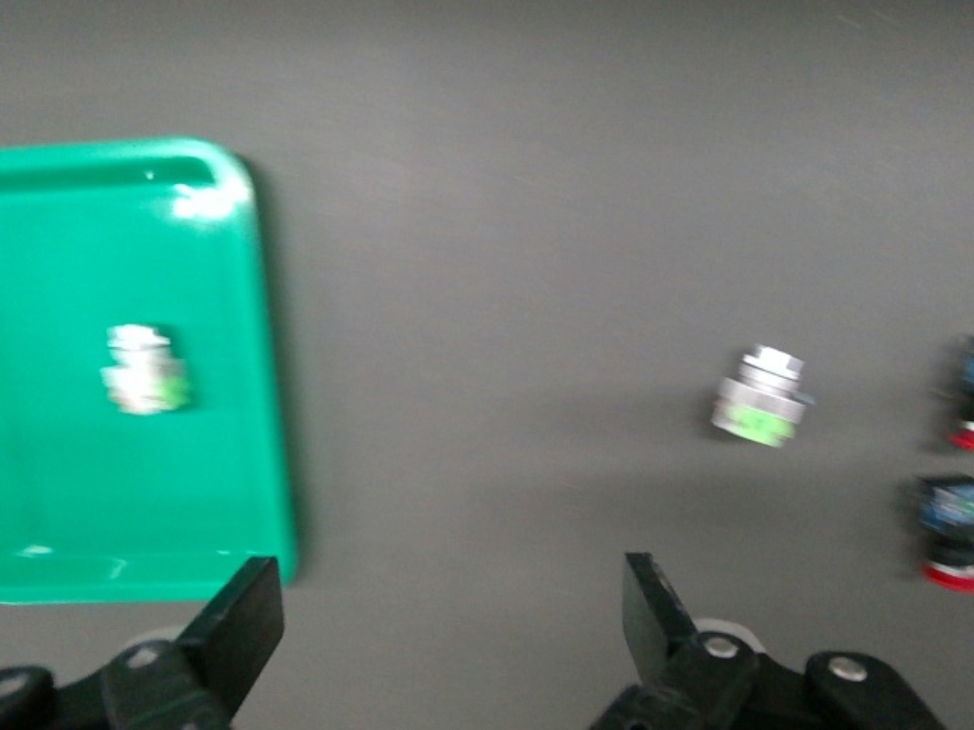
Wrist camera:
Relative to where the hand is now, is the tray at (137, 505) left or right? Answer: Going by the photo, left.
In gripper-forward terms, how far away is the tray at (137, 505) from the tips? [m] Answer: About 0.293 meters along the axis.
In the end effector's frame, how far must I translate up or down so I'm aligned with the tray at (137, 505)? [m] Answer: It's 0.070 meters down.
